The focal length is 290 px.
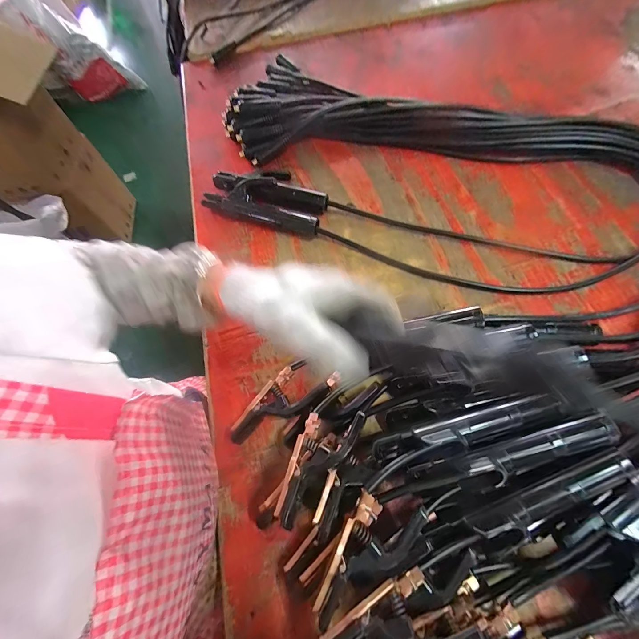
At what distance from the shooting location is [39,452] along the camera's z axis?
0.15m

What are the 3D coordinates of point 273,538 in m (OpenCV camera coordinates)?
(-0.047, 0.224, 0.297)

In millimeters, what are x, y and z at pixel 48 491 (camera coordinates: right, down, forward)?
(-136, 86, 145)

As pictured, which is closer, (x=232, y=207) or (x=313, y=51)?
(x=232, y=207)

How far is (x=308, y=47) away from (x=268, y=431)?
2.744 ft

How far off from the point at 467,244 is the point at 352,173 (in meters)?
0.23

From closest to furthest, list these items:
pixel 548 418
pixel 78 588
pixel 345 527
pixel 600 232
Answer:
1. pixel 78 588
2. pixel 345 527
3. pixel 548 418
4. pixel 600 232

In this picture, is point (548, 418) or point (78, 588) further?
point (548, 418)

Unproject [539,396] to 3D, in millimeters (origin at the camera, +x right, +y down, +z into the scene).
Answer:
(222, 77, 292)

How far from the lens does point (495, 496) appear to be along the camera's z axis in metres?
0.27

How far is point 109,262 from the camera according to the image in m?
0.27

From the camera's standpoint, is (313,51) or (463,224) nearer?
(463,224)

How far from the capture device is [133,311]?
0.973ft

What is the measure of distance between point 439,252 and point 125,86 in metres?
2.67

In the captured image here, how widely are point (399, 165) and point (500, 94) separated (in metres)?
0.30

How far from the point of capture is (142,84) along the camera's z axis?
203.8 centimetres

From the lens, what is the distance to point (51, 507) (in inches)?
5.70

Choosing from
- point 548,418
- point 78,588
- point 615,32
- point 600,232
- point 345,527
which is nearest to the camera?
point 78,588

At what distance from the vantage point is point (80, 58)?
183.0cm

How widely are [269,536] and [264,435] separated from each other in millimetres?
97

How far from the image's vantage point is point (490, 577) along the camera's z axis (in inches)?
10.74

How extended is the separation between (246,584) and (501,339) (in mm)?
355

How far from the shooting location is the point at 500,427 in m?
0.28
